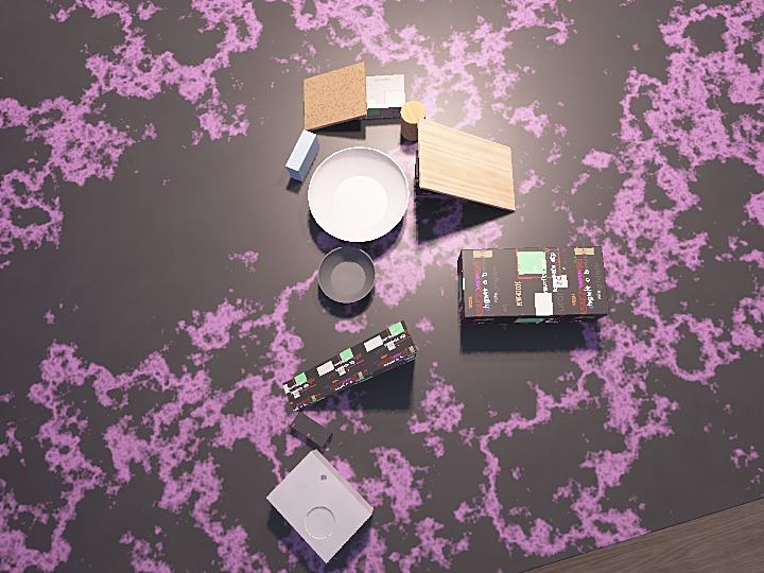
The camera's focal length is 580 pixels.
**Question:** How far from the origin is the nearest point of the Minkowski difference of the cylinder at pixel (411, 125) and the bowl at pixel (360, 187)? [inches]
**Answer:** 2.1 in

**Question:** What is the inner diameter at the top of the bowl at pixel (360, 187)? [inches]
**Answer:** 5.6 in

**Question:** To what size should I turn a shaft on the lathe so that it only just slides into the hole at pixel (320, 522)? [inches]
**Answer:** 1.5 in

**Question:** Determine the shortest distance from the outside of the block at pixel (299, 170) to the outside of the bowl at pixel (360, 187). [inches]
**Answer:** 0.9 in

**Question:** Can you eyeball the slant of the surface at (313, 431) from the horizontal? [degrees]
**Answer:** 1 degree

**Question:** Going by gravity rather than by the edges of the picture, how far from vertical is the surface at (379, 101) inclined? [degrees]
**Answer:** 90 degrees

